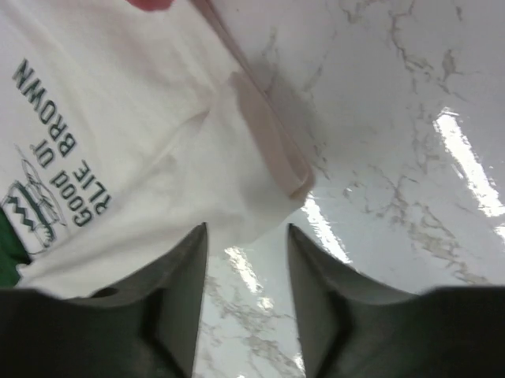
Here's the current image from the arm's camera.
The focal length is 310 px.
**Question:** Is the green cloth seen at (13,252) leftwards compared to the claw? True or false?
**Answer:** true

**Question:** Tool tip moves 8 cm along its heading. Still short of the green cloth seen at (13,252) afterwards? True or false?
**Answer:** true

